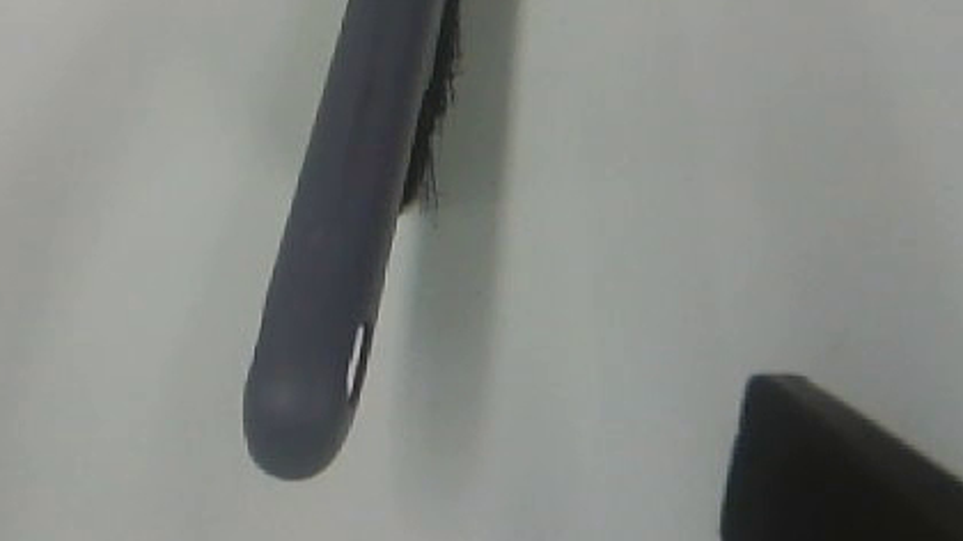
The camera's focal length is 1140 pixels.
From the tips of the fingers, how far is it to the brush handle?
Options: 2.7 inches | 14.8 inches | 4.8 inches | 8.4 inches
8.4 inches
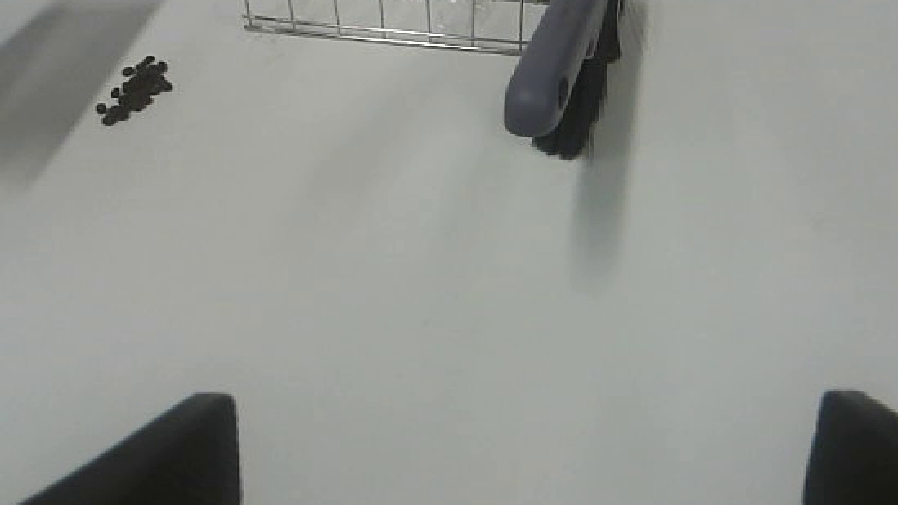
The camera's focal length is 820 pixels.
From the tips of the fingers, how far is it to the brush at [565, 28]?
Options: 13.7 inches | 23.4 inches
13.7 inches
